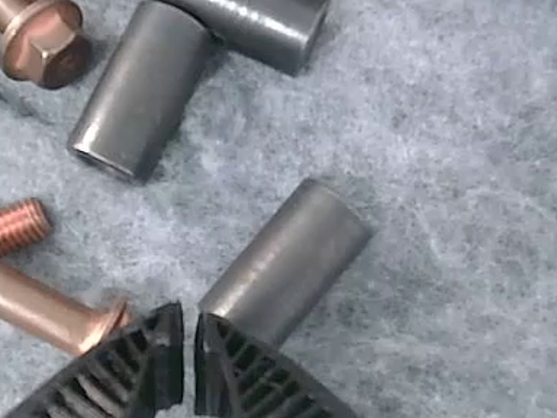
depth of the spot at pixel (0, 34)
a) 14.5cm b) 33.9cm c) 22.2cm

a

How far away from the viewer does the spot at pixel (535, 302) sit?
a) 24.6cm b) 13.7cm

b

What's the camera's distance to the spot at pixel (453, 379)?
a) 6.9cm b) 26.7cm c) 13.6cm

c

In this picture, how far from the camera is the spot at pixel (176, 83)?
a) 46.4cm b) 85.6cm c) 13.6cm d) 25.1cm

c

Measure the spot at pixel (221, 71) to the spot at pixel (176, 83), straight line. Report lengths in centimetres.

1.1cm

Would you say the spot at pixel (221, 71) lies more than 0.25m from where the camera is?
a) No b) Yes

a

